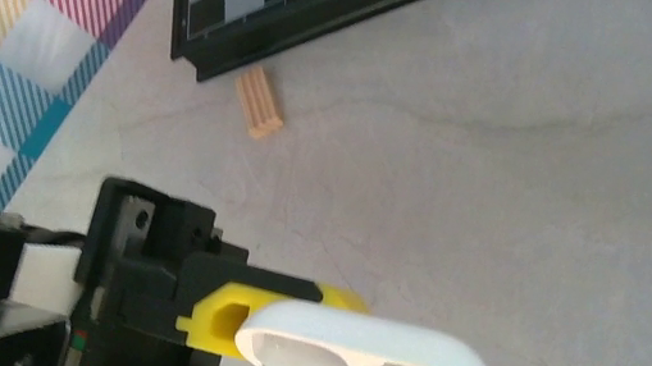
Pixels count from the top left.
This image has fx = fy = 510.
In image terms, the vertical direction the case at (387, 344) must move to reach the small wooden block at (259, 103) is up.
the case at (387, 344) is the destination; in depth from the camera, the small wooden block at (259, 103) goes closer
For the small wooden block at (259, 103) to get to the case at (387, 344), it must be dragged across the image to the right.
